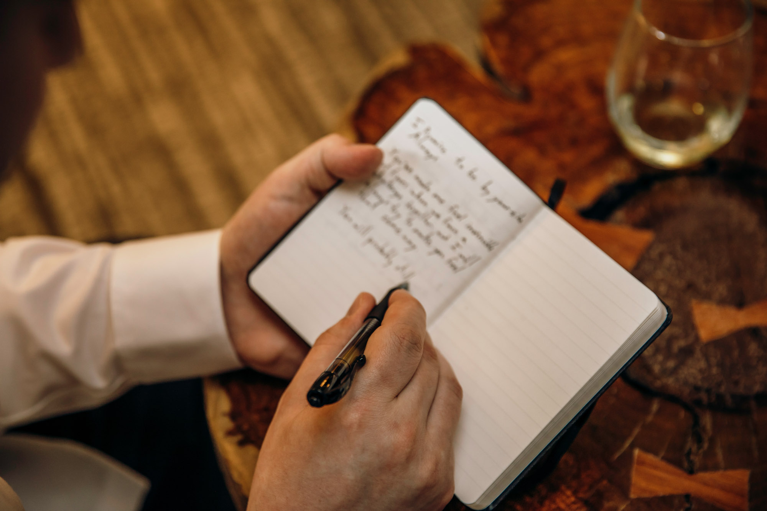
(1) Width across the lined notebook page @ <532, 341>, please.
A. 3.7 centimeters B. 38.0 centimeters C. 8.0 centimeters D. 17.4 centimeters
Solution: C
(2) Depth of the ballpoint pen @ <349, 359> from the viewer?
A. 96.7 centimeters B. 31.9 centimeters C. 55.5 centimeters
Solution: B
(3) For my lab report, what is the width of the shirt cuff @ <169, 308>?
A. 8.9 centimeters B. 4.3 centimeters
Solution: A
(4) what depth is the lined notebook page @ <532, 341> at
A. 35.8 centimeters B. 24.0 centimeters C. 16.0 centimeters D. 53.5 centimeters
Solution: A
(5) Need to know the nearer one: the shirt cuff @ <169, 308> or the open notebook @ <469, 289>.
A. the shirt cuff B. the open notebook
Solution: B
